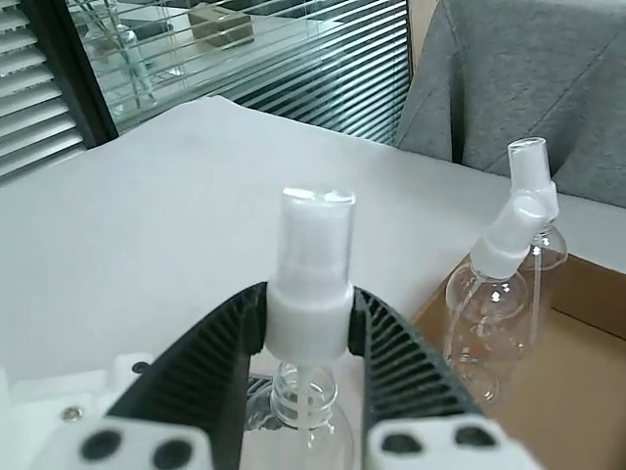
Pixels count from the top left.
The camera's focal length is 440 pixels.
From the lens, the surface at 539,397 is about 26.6 centimetres away.
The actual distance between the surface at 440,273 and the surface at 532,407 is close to 12.4 centimetres.
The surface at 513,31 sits 36.1 centimetres from the camera.
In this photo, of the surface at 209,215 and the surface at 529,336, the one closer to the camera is the surface at 529,336.
